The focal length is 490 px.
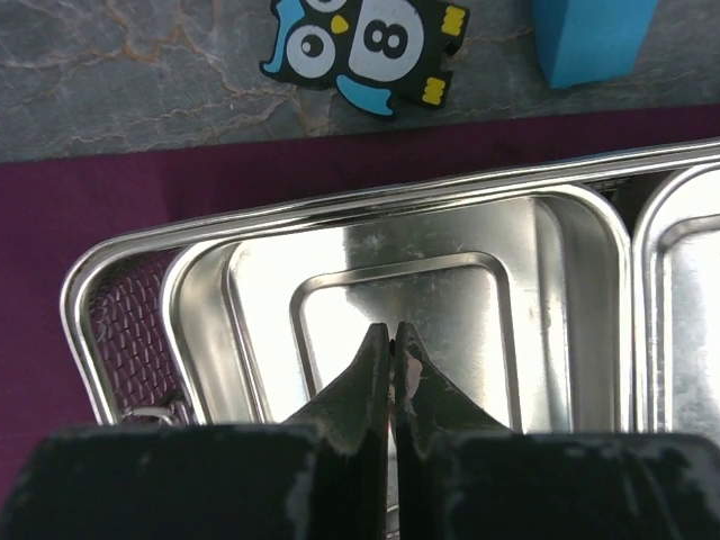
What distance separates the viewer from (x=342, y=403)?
8.6cm

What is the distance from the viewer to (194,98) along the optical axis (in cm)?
19.9

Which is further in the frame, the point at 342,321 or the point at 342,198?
the point at 342,321

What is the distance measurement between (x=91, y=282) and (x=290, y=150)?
9.1 centimetres

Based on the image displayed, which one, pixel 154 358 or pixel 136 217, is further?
pixel 136 217

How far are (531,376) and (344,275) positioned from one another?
0.318 ft

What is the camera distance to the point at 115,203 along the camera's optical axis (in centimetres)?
21.0

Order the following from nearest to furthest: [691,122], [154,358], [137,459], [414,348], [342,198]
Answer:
[137,459] < [414,348] < [342,198] < [154,358] < [691,122]

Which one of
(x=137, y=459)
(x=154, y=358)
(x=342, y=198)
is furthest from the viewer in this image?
(x=154, y=358)

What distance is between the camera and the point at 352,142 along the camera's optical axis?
0.656 ft

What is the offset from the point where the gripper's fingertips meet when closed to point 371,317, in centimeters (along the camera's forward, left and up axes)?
(6.4, 0.5, -0.2)

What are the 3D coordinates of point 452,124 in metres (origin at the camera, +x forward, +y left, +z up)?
(0.197, -0.038, 0.060)

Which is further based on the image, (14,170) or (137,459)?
(14,170)

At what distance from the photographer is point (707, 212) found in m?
0.193

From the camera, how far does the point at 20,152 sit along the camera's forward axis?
20.8cm

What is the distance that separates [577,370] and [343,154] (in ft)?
0.451

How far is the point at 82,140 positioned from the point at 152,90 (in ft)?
0.117

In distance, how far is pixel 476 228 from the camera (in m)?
0.201

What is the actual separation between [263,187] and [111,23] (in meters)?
0.083

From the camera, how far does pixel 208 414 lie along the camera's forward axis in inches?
7.16

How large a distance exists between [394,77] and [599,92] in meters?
0.087

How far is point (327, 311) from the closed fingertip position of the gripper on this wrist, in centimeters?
6.8

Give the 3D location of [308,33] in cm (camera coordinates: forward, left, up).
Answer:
(17.4, 1.8, 8.4)

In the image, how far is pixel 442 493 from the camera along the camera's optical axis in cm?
3.4

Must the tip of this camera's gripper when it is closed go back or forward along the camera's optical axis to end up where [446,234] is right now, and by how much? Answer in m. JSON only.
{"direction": "forward", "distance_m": 0.053}

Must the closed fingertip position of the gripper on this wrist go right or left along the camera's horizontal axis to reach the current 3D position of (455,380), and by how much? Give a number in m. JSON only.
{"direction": "right", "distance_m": 0.033}

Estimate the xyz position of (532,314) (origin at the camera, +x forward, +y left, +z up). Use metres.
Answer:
(0.209, -0.076, -0.020)
